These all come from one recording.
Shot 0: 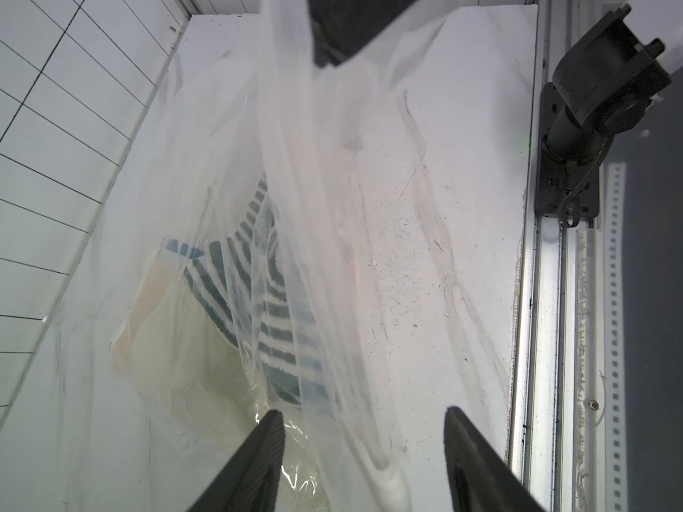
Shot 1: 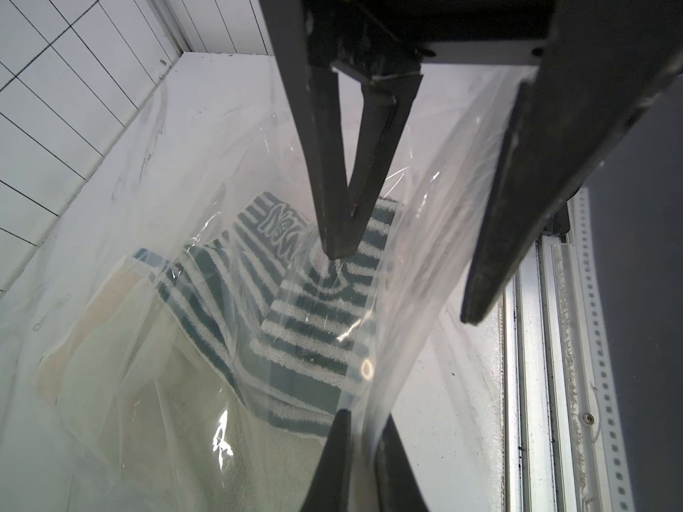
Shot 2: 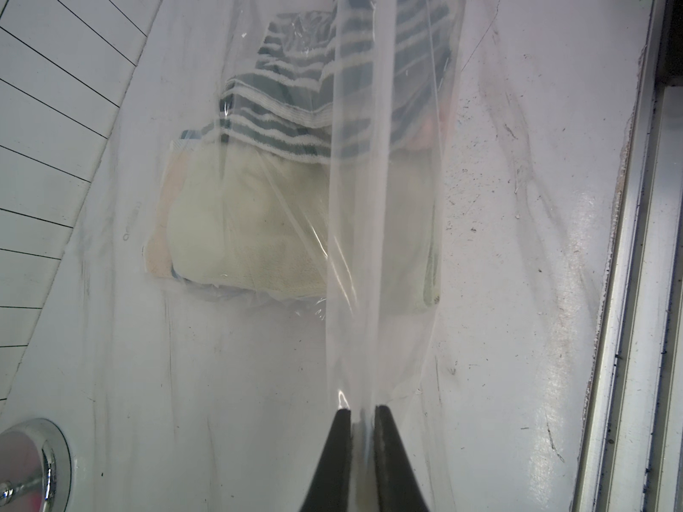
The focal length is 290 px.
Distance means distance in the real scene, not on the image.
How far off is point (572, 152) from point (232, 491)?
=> 18.4 inches
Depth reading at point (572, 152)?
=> 10.7 inches
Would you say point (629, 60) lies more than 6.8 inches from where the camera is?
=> yes
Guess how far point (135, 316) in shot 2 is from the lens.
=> 14.7 inches
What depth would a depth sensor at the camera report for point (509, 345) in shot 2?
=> 10.1 inches
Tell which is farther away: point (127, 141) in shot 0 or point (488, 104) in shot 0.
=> point (127, 141) in shot 0
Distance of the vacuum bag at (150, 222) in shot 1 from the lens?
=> 18.0 inches
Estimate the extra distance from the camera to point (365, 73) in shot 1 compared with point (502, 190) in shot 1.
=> 1.2 inches
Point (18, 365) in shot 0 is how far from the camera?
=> 18.3 inches
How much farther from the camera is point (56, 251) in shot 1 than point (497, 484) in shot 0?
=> 15.3 inches
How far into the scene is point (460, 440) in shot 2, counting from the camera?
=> 10.0 inches
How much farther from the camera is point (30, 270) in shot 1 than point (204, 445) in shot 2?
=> 4.9 inches
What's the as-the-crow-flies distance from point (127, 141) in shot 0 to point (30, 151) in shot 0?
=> 5.7 inches
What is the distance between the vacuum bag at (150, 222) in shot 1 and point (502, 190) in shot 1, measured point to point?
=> 20.3 inches
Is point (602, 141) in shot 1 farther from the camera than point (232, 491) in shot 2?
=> no
